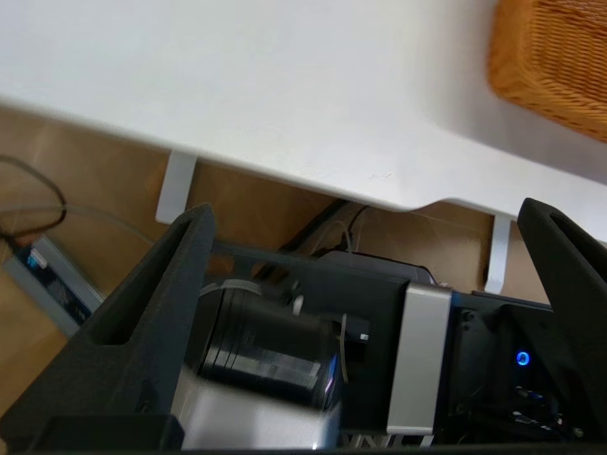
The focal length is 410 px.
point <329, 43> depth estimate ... 39.5 centimetres
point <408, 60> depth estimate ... 41.7 centimetres
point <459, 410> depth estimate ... 40.9 centimetres
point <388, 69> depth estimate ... 41.0 centimetres
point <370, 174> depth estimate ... 39.1 centimetres
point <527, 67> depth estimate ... 35.4 centimetres
